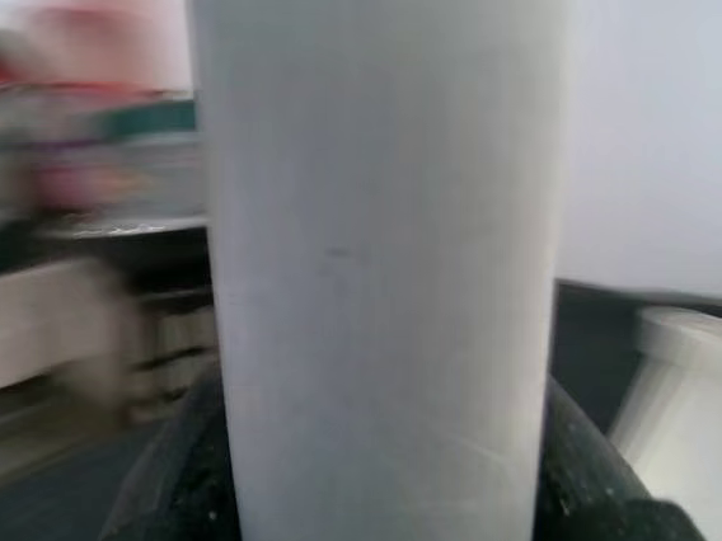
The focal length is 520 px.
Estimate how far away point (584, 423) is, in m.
0.06
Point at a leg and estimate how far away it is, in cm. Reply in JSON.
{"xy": [380, 318], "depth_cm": 5.0}
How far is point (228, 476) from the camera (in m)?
0.06
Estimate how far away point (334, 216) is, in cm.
5.0
